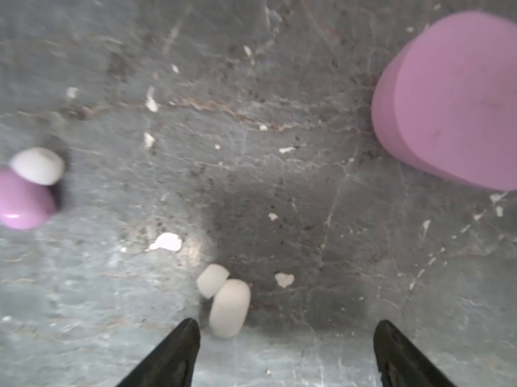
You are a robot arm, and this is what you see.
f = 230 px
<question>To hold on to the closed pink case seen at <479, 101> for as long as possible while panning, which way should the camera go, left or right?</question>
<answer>right</answer>
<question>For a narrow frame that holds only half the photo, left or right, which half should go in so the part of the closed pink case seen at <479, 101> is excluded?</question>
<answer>left</answer>
